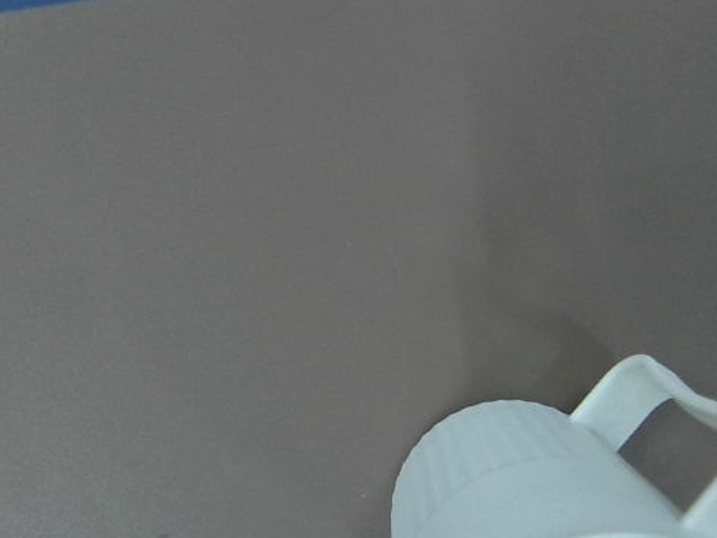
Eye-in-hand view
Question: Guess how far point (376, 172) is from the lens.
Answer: Point (376, 172) sits about 210 millimetres away.

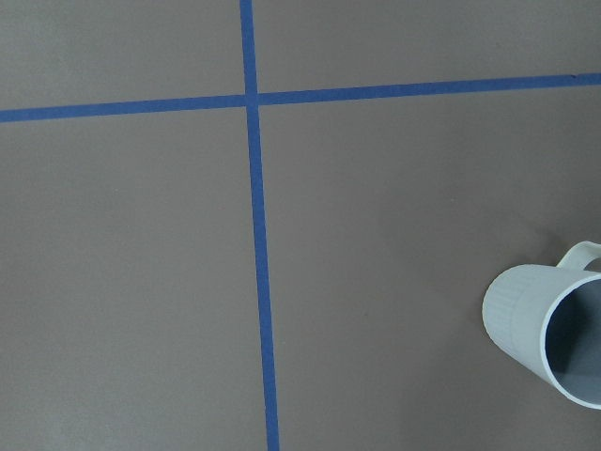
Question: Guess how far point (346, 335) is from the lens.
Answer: Point (346, 335) sits about 360 millimetres away.

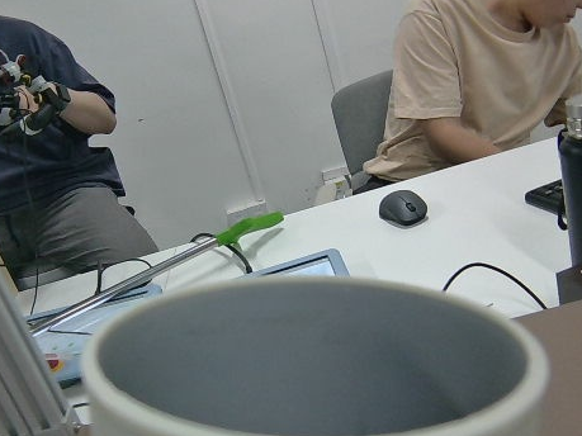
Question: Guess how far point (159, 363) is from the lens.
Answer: Point (159, 363) sits about 134 millimetres away.

